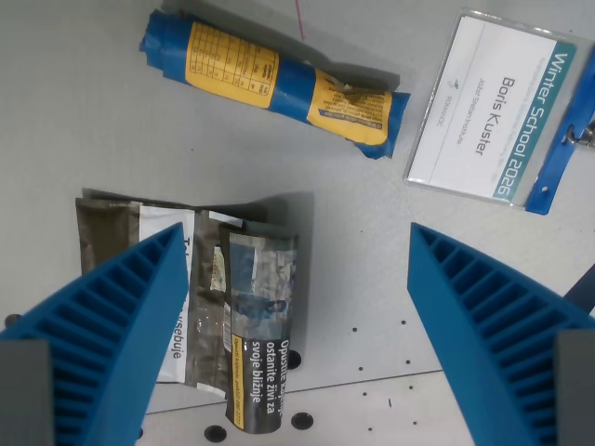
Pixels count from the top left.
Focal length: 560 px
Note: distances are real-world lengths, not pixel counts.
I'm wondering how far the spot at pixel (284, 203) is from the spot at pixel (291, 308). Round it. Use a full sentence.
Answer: As the crow flies, the spot at pixel (291, 308) to the spot at pixel (284, 203) is 0.07 metres.
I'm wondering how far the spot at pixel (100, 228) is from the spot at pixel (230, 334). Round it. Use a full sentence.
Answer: As the crow flies, the spot at pixel (230, 334) to the spot at pixel (100, 228) is 0.11 metres.
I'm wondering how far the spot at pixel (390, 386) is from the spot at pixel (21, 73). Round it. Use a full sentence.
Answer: As the crow flies, the spot at pixel (21, 73) to the spot at pixel (390, 386) is 0.33 metres.
